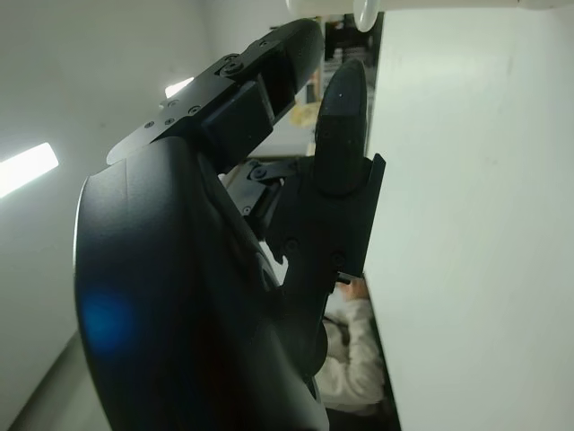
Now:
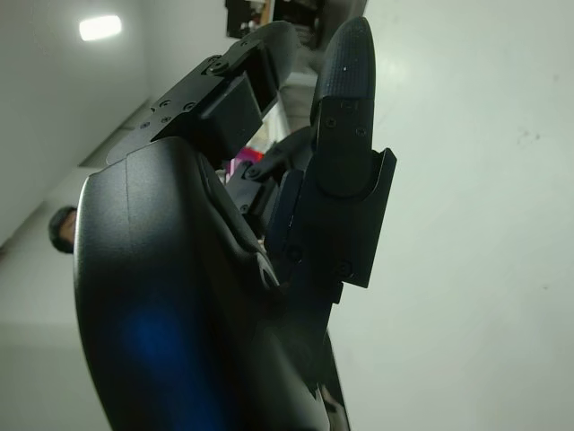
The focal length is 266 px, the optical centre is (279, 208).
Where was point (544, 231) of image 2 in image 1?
[509, 244]
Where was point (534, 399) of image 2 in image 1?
[521, 404]
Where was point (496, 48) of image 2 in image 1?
[461, 83]
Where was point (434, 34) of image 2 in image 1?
[423, 71]
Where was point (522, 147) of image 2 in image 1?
[486, 170]
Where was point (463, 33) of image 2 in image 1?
[440, 70]
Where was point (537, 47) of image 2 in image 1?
[485, 82]
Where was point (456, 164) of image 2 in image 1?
[449, 186]
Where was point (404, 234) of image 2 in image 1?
[425, 252]
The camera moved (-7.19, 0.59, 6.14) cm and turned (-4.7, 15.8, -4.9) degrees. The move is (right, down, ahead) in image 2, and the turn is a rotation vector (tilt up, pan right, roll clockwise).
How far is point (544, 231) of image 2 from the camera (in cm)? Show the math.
Match in image 1: (509, 244)
Lens distortion: small
Corrected for the turn = (509, 244) rotated by (4.7, -15.8, 4.9) degrees = (400, 231)
Disparity in x = 400 − 544 = -144 px
Pixels from centre = 400 − 279 = 121 px
Depth = (focal length × move right − pixels from centre × move ahead) ÷ disparity = (266 × (-7.19) − 121 × 6.14) ÷ (-144) = (-1912.54 − 742.94) ÷ (-144) = -2655.48 ÷ (-144) = 18.4 cm
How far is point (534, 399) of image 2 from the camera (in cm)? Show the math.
Match in image 1: (521, 404)
Lens distortion: too large to triangulate
Estimated depth ≈ 17.7 cm
